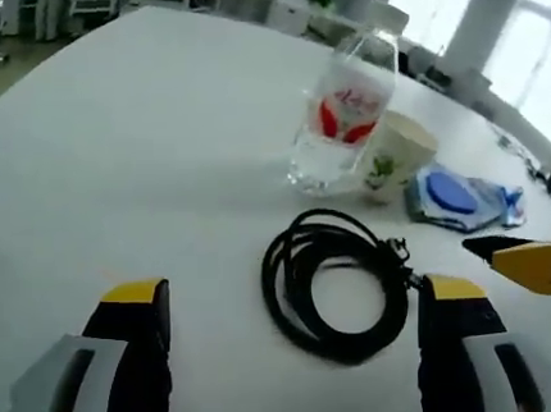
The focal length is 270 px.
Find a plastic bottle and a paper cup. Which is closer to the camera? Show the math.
Plastic bottle: at (351, 96), depth ≈ 18.8 cm
Paper cup: at (400, 147), depth ≈ 23.0 cm
Compare the depths: 18.8 < 23.0
Closer: plastic bottle
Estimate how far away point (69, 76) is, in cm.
27.1
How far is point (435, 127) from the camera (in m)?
0.611
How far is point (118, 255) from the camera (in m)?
0.141
